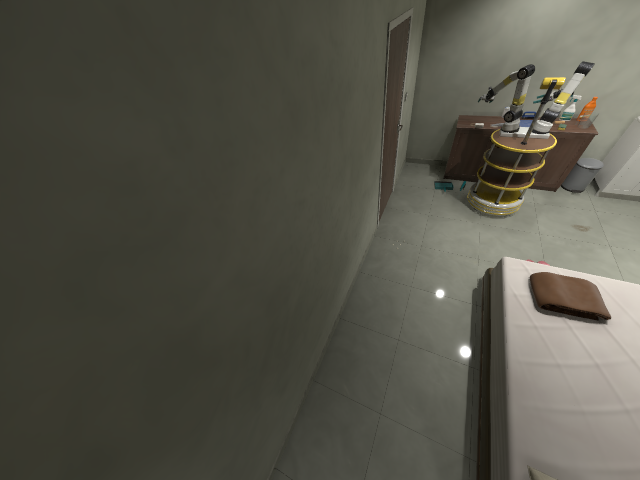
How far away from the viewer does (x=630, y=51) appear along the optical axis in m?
2.434

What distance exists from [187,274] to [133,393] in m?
0.314

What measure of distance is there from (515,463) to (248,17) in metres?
2.227

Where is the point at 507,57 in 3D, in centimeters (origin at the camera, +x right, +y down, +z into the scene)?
(220.2, -214.3, 282.6)

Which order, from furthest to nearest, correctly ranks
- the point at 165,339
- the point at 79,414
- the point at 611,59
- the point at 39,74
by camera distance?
1. the point at 611,59
2. the point at 165,339
3. the point at 79,414
4. the point at 39,74

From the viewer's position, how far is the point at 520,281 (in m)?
1.937

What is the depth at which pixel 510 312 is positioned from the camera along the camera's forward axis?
1779mm

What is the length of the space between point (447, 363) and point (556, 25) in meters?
3.599

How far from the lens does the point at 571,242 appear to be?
265.5cm

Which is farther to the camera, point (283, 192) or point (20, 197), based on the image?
point (283, 192)

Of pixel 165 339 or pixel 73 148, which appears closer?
pixel 73 148

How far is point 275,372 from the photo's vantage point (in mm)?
1342

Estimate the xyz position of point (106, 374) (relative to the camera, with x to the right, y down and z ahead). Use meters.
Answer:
(-0.477, 0.301, 0.538)

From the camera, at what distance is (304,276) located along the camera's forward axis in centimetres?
140.5

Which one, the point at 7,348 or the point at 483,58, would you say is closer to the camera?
the point at 7,348

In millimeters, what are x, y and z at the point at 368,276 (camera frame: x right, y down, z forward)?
(543, 409, 2694)

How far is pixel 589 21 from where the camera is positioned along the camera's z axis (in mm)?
2413

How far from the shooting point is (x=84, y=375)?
49.9 cm

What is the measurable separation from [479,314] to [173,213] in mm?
2595

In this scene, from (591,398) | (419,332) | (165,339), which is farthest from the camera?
(419,332)

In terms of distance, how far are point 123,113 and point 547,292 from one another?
2491mm

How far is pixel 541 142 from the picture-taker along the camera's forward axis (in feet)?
8.137

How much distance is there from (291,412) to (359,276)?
4.709ft
